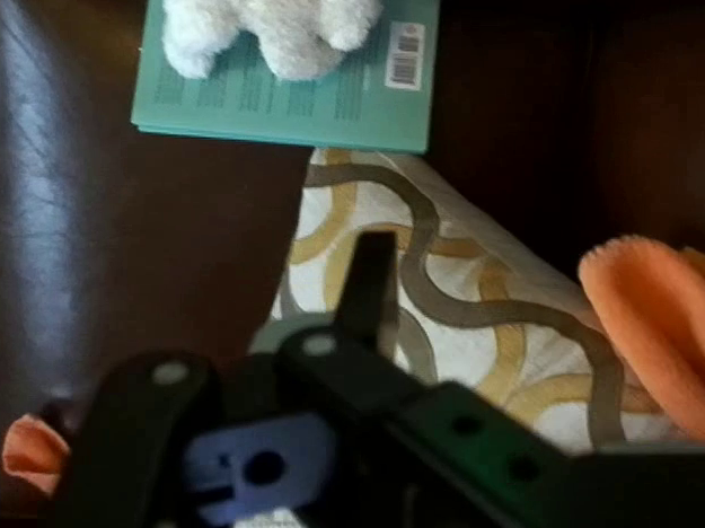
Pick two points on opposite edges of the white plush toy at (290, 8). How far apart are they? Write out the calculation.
Physical size ≈ 16.7 cm
Endpoints: (164, 7), (380, 10)
Size in the image = √((380 - 164)² + (10 - 7)²) = 216 px
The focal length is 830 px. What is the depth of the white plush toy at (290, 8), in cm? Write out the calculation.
Distance from the camera = focal length · physical size / size in the image = 830 · 16.7 / 216 = 64.2 cm
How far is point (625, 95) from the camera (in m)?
0.724
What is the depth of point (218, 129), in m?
0.688
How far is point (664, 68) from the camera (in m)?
0.687
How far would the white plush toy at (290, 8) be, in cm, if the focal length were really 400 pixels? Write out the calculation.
Distance from the camera = focal length · physical size / size in the image = 400 · 16.7 / 216 = 30.9 cm
